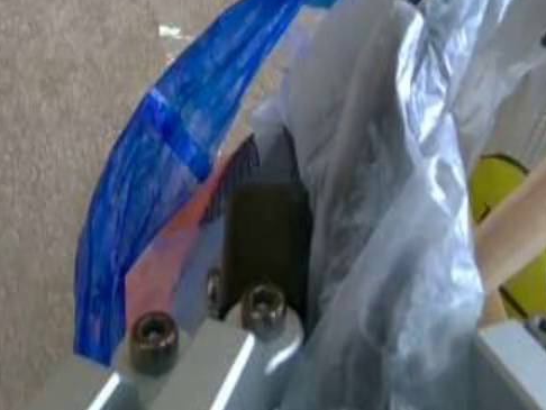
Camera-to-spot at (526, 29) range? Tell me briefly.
20.2 cm from the camera.
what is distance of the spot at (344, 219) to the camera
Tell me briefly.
I'd say 12.6 cm.
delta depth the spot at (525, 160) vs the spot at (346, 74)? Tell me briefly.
My estimate is 9.0 cm.
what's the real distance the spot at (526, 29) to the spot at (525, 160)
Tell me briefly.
I'd say 4.9 cm.
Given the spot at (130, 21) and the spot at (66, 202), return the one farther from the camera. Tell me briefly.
Farther: the spot at (130, 21)
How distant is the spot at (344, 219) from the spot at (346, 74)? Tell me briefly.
Around 3.5 cm.
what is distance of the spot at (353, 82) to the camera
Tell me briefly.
The depth is 13.4 cm.
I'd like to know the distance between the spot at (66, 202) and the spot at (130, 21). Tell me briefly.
roughly 15.4 cm
